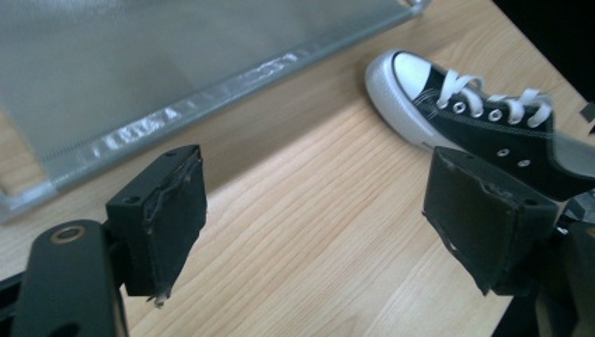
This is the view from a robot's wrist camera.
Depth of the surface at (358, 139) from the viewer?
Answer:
About 29.8 centimeters
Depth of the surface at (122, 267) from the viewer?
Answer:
About 7.0 centimeters
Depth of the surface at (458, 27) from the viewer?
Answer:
About 42.7 centimeters
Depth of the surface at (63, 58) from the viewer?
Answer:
About 23.4 centimeters
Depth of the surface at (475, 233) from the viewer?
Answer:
About 8.1 centimeters
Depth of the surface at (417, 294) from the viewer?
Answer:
About 25.8 centimeters
